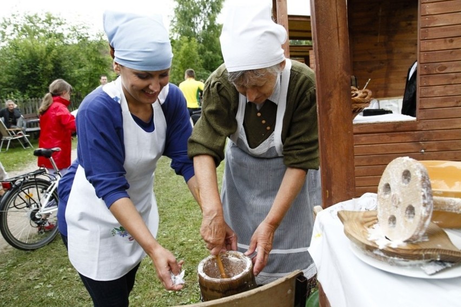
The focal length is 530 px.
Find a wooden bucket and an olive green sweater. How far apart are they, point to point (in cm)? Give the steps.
Wooden bucket: pixel (233, 273), depth ~ 188.7 cm
Olive green sweater: pixel (226, 120), depth ~ 208.1 cm
Difference in the image plane ~ 55.7 cm
Depth difference = 208.1 - 188.7 = 19.4 cm
Straight-line distance = sqrt(difference in the image plane**2 + depth difference**2) = sqrt(55.7**2 + 19.4**2) = 59.0 cm
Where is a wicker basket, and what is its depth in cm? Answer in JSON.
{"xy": [360, 100], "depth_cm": 292.0}
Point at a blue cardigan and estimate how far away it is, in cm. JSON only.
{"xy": [112, 146], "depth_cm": 187.0}
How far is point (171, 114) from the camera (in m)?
2.12
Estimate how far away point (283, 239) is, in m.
2.27
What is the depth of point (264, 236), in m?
1.97
